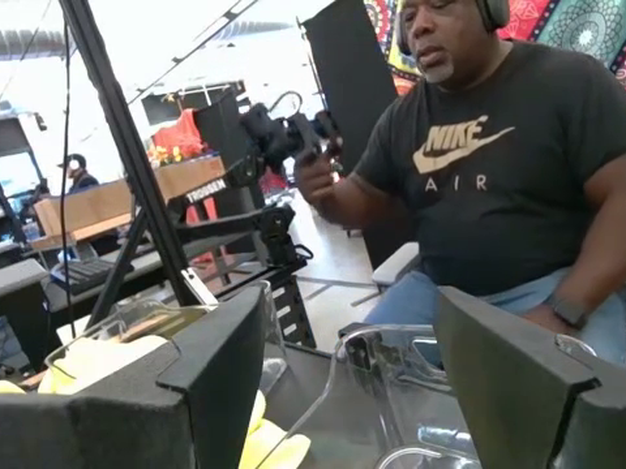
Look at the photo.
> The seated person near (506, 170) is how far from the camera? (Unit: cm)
Roughly 67cm.
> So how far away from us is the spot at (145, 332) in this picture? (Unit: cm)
Somewhere near 51cm.
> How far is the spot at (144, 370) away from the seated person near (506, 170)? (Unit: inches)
About 28in apart.
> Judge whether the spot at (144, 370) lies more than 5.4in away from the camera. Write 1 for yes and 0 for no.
0
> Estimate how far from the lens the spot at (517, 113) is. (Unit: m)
The camera is 0.65m from the spot at (517, 113).
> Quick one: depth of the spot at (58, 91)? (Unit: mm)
The spot at (58, 91) sits about 3915mm away.
